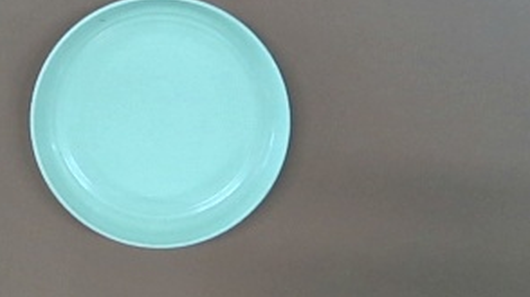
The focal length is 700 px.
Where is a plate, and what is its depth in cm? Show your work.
Position in the image: (159, 117)
Endpoints: (31, 121), (289, 121)
Span in the image = 289 - 31 = 258 px
Physical span ≈ 19.8 cm
Depth = focal length × physical span / span in the image = 700 × 19.8 / 258 = 53.7 cm
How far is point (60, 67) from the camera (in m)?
0.536
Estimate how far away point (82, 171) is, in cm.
56.4
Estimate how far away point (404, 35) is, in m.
0.541
